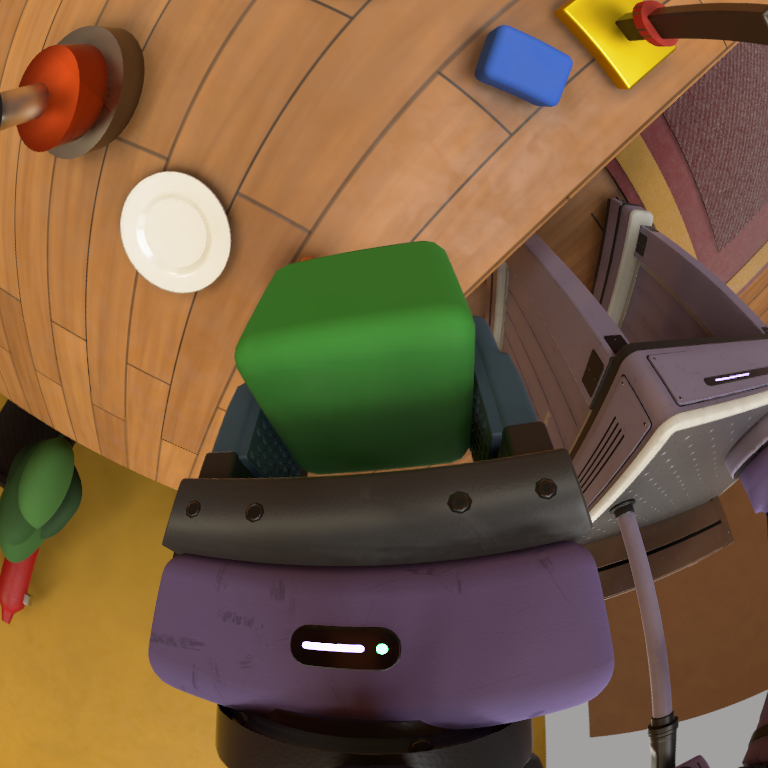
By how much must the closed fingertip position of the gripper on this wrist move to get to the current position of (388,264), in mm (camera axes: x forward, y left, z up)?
(-38, -5, 28)

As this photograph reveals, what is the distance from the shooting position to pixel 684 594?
291.6 centimetres

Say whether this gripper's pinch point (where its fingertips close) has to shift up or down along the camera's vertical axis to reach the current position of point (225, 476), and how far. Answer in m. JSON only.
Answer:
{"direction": "down", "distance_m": 0.032}

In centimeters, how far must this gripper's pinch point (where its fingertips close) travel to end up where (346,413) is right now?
4.4

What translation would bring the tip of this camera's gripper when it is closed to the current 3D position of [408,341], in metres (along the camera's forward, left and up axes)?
(-0.057, -0.009, 0.002)

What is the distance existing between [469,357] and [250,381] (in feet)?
0.185

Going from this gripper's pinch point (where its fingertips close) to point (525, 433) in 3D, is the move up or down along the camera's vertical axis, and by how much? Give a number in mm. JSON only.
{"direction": "down", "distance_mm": 19}

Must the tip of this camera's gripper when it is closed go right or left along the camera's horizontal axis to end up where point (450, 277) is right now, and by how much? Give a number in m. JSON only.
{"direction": "right", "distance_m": 0.021}

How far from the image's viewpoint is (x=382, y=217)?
0.982 feet

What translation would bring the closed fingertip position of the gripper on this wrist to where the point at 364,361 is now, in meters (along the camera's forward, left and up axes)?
(-0.054, 0.001, -0.002)

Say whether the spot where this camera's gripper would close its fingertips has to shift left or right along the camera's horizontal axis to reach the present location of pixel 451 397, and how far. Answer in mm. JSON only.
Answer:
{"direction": "right", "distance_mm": 21}

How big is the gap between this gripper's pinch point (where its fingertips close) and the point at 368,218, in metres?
0.231

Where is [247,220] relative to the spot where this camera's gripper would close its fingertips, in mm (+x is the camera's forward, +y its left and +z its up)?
(163, 138, 162)

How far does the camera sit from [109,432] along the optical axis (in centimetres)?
58.8

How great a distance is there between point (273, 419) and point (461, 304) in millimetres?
61

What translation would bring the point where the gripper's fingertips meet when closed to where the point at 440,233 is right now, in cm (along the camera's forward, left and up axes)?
(18.0, -6.1, 14.6)

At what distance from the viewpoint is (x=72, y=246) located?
0.909 feet

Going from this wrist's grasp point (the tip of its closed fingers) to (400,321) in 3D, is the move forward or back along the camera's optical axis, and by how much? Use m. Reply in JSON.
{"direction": "back", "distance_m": 0.058}

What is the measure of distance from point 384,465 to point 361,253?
71 mm

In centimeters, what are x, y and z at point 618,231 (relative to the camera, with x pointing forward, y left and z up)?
(85.5, -80.5, 52.3)
